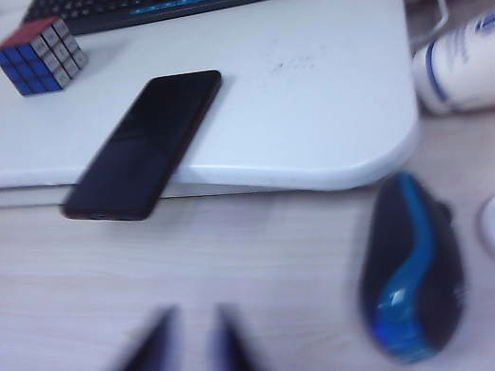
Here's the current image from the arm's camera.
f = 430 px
Would moving the gripper left take it toward the blue logo at column 492, row 21? Yes or no?
Answer:
no
Is the Euclidean distance from the gripper fingertips to the white paper cup at column 484, row 64 at most 500 millimeters? Yes or no?
Answer:
yes
Moving the gripper 300 millimeters ahead, are its fingertips left short of the blue logo at column 492, row 21? Yes or no?
Answer:
no
